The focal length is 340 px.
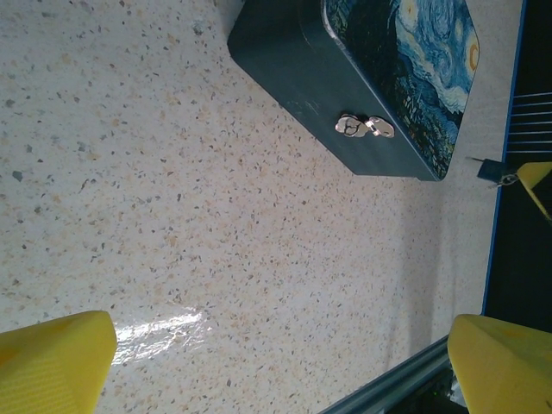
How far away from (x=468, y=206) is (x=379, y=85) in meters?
0.432

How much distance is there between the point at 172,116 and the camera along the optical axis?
0.180 meters

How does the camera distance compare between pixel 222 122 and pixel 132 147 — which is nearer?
pixel 132 147

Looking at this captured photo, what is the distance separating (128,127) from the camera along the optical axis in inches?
6.49

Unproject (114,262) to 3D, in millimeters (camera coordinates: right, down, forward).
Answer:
(-81, 28, 167)

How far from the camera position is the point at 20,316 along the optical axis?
14.3 centimetres

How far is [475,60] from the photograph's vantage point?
10.61 inches

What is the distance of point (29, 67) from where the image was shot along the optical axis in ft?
0.446

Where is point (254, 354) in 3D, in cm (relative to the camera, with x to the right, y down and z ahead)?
(-1.6, 10.6, 23.9)

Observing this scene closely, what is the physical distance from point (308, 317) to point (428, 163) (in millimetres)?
152

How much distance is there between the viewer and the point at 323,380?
0.988 ft

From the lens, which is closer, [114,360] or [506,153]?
[114,360]

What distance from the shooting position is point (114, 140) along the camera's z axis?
16.1cm

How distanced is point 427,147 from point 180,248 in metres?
0.173

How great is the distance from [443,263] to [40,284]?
0.477 meters

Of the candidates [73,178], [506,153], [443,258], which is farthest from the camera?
[506,153]

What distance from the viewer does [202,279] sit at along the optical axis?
0.666 ft

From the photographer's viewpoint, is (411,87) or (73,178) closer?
(73,178)

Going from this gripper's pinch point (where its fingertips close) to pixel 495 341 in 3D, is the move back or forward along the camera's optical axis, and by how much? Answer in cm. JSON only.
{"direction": "back", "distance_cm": 1.9}

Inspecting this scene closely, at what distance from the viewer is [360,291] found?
328mm

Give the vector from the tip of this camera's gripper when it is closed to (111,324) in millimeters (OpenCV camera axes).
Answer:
(-47, -1, 1)

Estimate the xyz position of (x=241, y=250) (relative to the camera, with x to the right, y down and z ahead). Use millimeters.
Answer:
(-22, 29, 222)

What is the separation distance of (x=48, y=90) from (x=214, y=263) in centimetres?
12.3

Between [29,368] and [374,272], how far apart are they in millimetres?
319

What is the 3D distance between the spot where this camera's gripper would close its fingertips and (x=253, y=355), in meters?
0.164

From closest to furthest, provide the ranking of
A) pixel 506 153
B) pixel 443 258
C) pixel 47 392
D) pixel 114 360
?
pixel 47 392, pixel 114 360, pixel 443 258, pixel 506 153

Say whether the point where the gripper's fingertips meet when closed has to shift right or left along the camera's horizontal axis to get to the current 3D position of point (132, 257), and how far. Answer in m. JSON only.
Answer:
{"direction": "left", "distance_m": 0.076}
